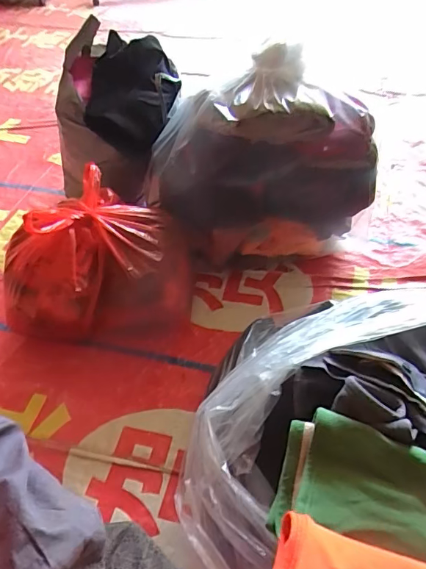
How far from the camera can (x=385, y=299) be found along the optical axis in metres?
0.68

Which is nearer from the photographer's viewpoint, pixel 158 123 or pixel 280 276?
pixel 158 123

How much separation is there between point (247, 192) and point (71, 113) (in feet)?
1.57

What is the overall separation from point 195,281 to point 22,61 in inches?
77.73

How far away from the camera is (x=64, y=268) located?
0.83 m

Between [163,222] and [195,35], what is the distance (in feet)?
6.78

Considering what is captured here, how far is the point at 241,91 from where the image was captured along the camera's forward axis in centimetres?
93.2

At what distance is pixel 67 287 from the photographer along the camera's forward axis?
820 millimetres

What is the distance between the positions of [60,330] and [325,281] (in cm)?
64.4

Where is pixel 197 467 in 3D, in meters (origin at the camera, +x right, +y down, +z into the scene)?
(-0.021, 0.257, 0.613)

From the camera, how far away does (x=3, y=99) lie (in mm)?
1893

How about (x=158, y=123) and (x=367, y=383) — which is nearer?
(x=367, y=383)

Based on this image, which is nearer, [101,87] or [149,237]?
[149,237]

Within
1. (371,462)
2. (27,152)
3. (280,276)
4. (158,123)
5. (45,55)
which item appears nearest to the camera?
(371,462)

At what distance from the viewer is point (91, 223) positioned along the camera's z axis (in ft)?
2.77

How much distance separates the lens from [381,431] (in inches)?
19.89

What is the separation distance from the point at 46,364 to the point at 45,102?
133.3cm

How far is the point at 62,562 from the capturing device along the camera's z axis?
0.21m

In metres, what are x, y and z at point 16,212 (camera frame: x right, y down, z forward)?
(-0.576, -0.210, 1.278)

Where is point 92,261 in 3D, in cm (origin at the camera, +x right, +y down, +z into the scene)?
(-23.0, -4.4, 83.5)

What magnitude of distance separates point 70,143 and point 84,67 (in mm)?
186

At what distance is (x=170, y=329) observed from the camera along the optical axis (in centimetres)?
93.1

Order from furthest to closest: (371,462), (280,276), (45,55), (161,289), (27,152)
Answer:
(45,55) > (27,152) > (280,276) > (161,289) > (371,462)
